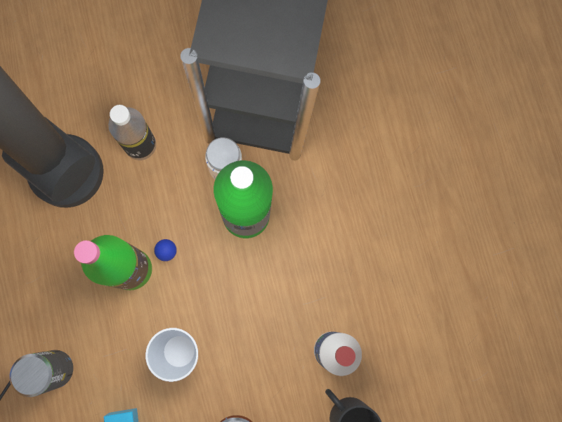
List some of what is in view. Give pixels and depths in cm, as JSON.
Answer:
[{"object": "jar", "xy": [221, 155], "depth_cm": 105.6}, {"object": "can", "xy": [41, 373], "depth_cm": 96.4}, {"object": "ball", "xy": [165, 250], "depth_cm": 108.6}, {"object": "bottle", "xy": [244, 197], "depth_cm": 86.8}]

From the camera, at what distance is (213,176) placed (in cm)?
113.0

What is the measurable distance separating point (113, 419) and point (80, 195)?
39.0 centimetres

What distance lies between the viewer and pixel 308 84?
79.8 cm

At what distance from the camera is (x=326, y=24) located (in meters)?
1.213

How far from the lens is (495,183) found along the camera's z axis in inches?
46.09

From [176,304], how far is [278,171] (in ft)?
1.005

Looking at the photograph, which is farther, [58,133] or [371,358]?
[371,358]

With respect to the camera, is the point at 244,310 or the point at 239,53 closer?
the point at 239,53

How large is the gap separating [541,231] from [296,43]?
2.099ft

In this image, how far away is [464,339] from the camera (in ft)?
3.671

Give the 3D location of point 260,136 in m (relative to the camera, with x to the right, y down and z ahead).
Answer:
(-0.037, -0.138, 1.152)

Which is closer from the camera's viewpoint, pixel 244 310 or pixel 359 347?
pixel 359 347

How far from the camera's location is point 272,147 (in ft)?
3.770

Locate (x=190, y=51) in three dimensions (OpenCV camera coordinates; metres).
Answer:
(-0.118, -0.206, 0.799)

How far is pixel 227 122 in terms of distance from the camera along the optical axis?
1154 mm

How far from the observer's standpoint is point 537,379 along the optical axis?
111.2cm

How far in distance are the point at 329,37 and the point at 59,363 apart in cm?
77.2
